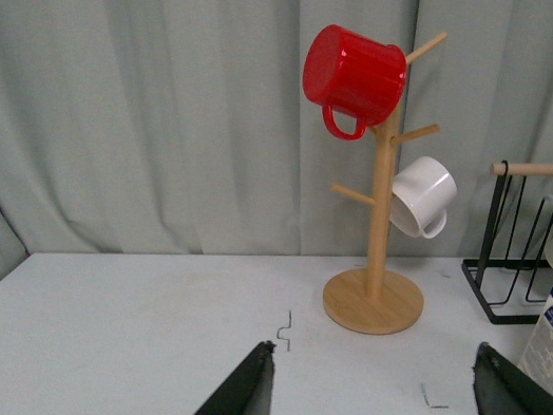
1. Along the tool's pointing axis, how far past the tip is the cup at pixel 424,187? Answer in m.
0.357 metres
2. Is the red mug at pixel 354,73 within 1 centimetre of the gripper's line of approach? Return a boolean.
False
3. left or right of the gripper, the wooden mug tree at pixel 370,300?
Right
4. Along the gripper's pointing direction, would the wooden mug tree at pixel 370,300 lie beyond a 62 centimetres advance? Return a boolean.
False
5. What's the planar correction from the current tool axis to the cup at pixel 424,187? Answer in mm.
98 millimetres to the right, 95 millimetres down
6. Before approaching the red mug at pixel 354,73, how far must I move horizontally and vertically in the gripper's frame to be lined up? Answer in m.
0.014 metres to the right, 0.027 metres up
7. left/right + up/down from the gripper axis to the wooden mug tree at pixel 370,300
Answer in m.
0.046 metres to the right, 0.237 metres down
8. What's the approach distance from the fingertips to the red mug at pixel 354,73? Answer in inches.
11.6 inches
